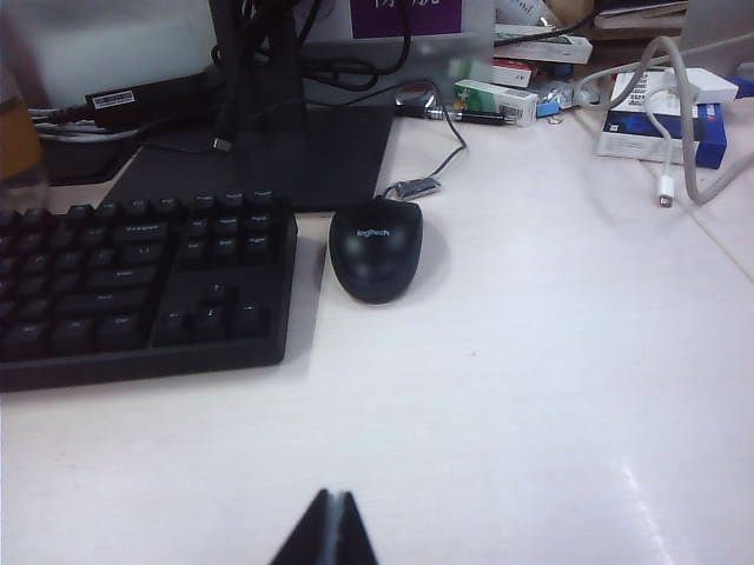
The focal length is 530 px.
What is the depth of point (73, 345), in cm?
27.5
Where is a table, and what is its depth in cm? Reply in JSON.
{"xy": [529, 389], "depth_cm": 27.0}
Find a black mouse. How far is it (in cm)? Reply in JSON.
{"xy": [377, 246], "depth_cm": 32.5}
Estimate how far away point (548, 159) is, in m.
0.478
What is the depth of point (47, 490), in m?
0.240
